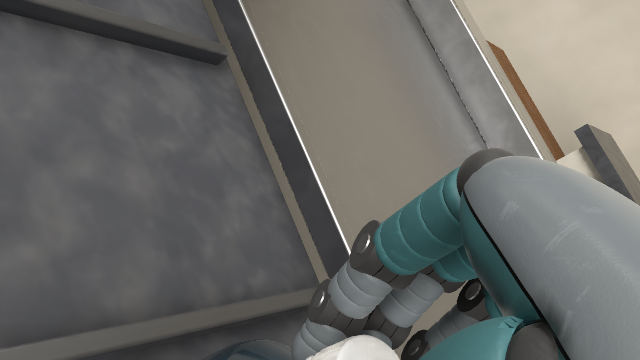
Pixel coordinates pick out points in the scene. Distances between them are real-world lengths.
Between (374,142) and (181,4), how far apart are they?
333 mm

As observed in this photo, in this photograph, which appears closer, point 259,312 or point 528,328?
point 528,328

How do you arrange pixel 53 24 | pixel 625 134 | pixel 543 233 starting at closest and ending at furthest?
pixel 543 233 → pixel 53 24 → pixel 625 134

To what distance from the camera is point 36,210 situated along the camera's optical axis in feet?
1.250

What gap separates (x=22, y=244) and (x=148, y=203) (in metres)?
0.106

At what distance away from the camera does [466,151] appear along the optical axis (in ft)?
3.704

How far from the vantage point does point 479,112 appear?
124.4 cm

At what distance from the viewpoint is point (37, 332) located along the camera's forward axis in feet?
1.123

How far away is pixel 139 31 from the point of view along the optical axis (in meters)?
0.524

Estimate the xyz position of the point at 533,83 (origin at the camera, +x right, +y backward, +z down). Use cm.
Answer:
(102.7, -292.4, -46.4)

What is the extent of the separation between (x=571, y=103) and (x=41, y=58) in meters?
2.754

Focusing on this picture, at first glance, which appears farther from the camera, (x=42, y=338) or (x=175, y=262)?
(x=175, y=262)

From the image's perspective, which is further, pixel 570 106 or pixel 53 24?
pixel 570 106

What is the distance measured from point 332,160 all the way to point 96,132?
1.084 ft

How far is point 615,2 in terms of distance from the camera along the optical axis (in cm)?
272.4

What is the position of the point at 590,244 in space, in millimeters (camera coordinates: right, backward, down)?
(43, -97, 10)

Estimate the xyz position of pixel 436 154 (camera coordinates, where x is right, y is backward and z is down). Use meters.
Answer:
(0.192, -1.003, -0.042)

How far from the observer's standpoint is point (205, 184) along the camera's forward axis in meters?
0.513

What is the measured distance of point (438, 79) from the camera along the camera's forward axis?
1230 mm

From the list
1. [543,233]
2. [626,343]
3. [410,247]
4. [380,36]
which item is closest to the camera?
[626,343]

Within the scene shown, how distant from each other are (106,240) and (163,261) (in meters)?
0.045

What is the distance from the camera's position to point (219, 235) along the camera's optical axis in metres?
0.494

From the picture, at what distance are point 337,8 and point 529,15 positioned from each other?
2.237m
